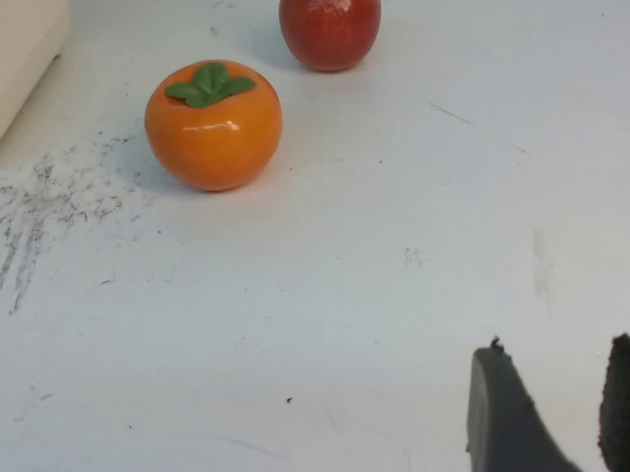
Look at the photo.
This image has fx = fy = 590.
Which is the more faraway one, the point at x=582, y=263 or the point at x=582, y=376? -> the point at x=582, y=263
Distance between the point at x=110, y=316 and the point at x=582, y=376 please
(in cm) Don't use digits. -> twenty-two centimetres
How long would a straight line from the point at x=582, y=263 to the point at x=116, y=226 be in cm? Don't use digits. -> twenty-six centimetres
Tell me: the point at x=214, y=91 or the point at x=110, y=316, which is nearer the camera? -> the point at x=110, y=316
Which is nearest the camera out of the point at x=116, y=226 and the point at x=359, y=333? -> the point at x=359, y=333
